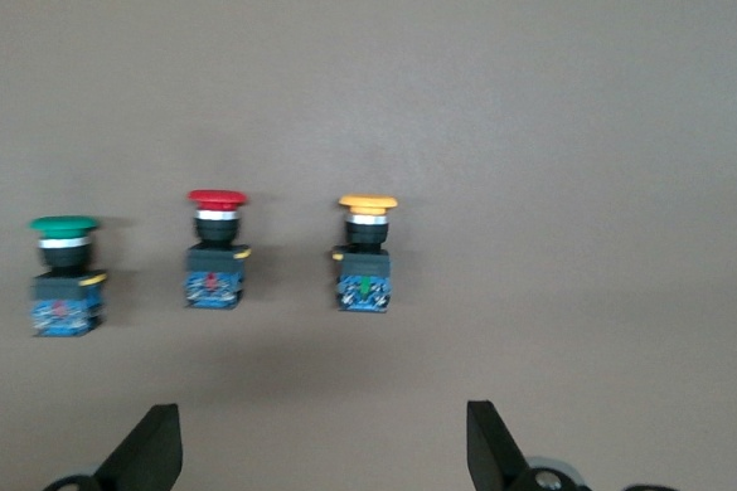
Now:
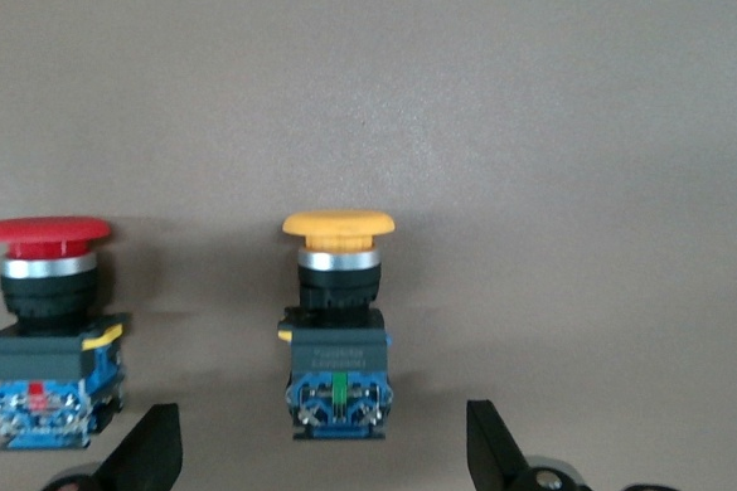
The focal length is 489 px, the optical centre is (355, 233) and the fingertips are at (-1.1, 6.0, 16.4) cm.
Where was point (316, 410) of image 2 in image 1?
[351, 296]
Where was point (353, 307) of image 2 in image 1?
[373, 244]
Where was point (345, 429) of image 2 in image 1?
[366, 307]
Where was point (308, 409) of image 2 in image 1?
[347, 295]
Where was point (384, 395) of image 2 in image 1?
[387, 290]
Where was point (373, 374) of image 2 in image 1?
[382, 279]
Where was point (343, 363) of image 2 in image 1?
[367, 271]
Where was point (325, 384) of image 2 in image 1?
[357, 282]
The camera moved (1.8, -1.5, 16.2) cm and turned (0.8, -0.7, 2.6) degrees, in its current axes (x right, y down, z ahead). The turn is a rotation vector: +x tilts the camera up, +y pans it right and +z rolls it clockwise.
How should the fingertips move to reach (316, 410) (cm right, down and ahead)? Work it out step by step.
In image 1: (351, 296)
Lens distortion: small
Corrected for the turn = (351, 296) rotated by (-0.8, 0.7, -2.6) degrees = (360, 303)
Parallax in y = 303 − 410 = -107 px
Pixels from centre = 303 − 233 = 70 px
Depth = (focal length × move down − pixels from centre × move ahead) ÷ parallax = (489 × (-1.5) − 70 × 16.2) ÷ (-107) = (-733.5 − 1134) ÷ (-107) = -1867.5 ÷ (-107) = 17.5 cm
Right of the camera = (x − centre x) × depth ÷ focal length = (316 − 355) × 17.5 ÷ 489 = -1.4 cm
Down from the camera = (y − centre y) × depth ÷ focal length = (410 − 233) × 17.5 ÷ 489 = 6.3 cm
Offset = (right, down, depth) − fingertips = (-1.4, 6.3, 17.5) − (-1.1, 6.0, 16.4) = (-0.3, 0.3, 1.1) cm
If I closed now, would that point be between the fingertips? maybe
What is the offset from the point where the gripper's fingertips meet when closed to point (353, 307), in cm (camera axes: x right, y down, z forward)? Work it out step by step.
In image 1: (373, 244)
Lens distortion: small
Corrected for the turn = (373, 244) rotated by (-0.8, 0.7, -2.6) degrees = (380, 250)
Parallax in y = 250 − 307 = -57 px
Pixels from centre = 250 − 233 = 17 px
Depth = (focal length × move down − pixels from centre × move ahead) ÷ parallax = (489 × (-1.5) − 17 × 16.2) ÷ (-57) = (-733.5 − 275.4) ÷ (-57) = -1008.9 ÷ (-57) = 17.7 cm
Right of the camera = (x − centre x) × depth ÷ focal length = (353 − 355) × 17.7 ÷ 489 = -0.1 cm
Down from the camera = (y − centre y) × depth ÷ focal length = (307 − 233) × 17.7 ÷ 489 = 2.7 cm
Offset = (right, down, depth) − fingertips = (-0.1, 2.7, 17.7) − (-1.1, 6.0, 16.4) = (1.0, -3.3, 1.3) cm
If I closed now, would that point be between the fingertips? no
